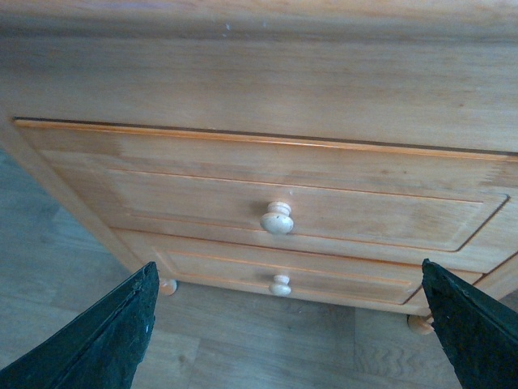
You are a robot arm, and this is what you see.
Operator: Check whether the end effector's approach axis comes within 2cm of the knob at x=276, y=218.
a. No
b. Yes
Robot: a
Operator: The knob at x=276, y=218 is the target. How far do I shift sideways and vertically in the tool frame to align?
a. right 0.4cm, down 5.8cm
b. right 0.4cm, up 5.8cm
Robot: a
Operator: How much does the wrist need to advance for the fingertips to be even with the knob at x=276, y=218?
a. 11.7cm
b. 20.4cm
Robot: a
